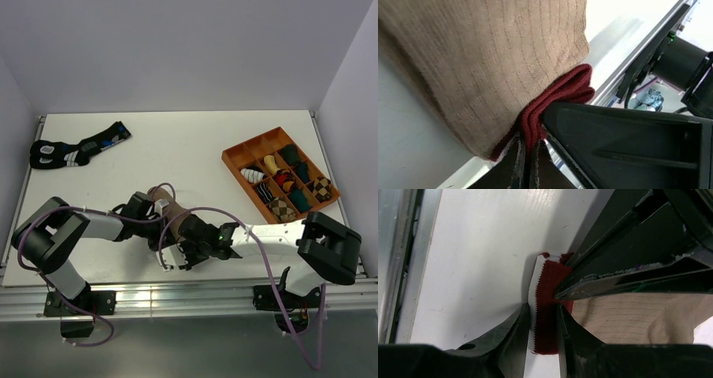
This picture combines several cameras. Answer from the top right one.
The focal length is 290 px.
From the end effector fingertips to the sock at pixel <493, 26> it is 7.3cm.
